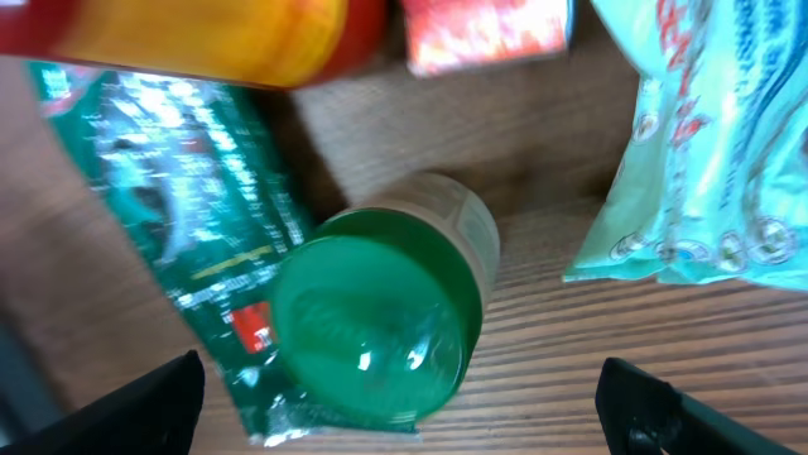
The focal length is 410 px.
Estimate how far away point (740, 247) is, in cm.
12.0
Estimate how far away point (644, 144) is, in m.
0.124
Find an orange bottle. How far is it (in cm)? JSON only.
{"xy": [275, 43], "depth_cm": 11.3}
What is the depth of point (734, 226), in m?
0.118
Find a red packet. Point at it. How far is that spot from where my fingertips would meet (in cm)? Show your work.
Where the fingertips would meet: pixel (399, 376), depth ≈ 9.5 cm
Red packet: pixel (467, 33), depth ≈ 13.7 cm
Forward = object depth - fingertip depth = 13.7 - 9.5 = 4.2 cm
Right of the fingertips ≈ 2.3 cm
Down from the fingertips ≈ -10.0 cm
Straight-line distance = √(forward² + right² + down²) = √(4.2² + 2.3² + (-10.0)²) = 11.1 cm
